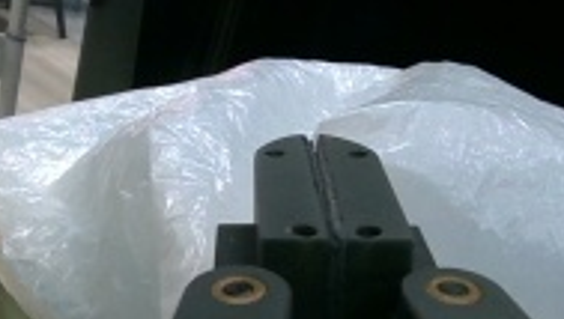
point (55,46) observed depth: 3.57 metres.
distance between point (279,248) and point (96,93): 2.19 metres.
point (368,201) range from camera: 0.10 metres.
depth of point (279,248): 0.08 metres.
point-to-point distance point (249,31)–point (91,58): 0.75 metres.
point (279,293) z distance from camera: 0.07 metres.
